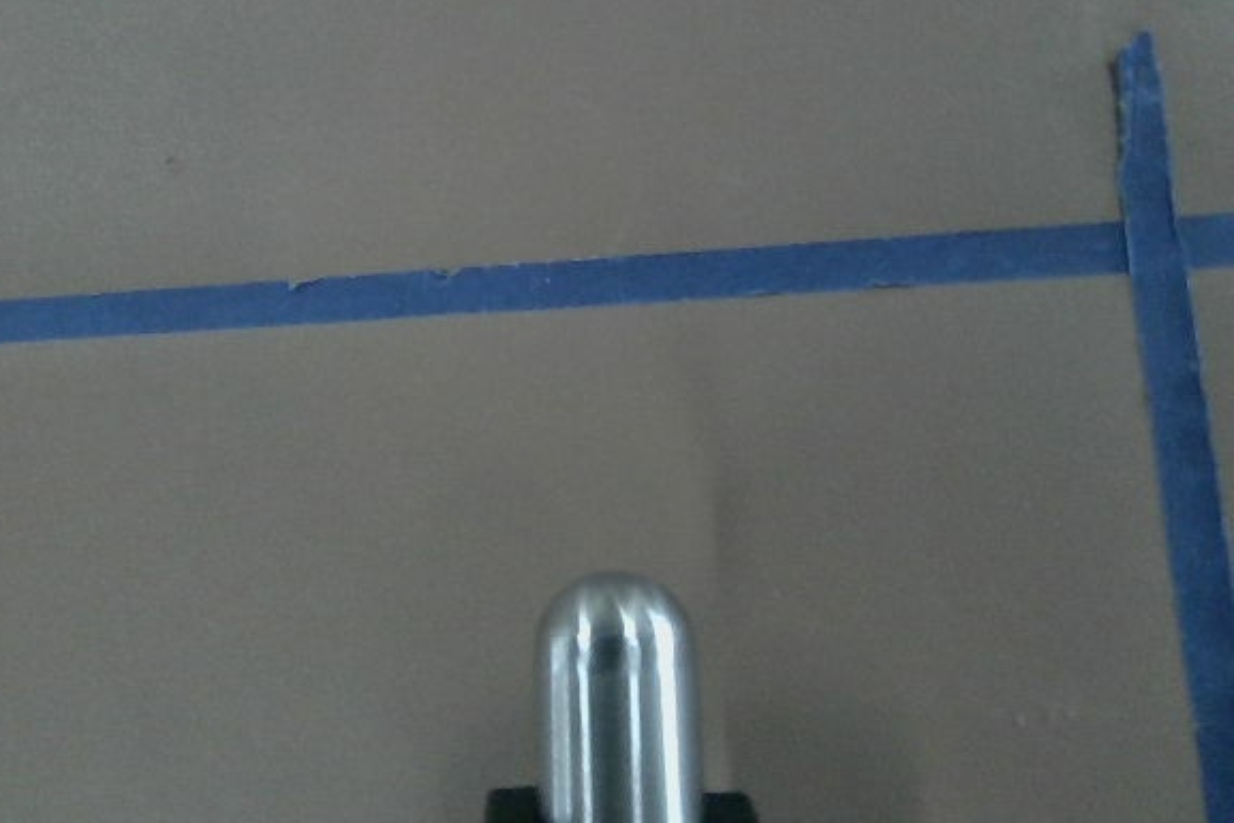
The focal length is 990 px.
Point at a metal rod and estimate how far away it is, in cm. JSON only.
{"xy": [621, 689], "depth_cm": 15.2}
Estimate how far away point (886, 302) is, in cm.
19.0
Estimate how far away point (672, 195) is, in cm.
20.0
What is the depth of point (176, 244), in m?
0.217
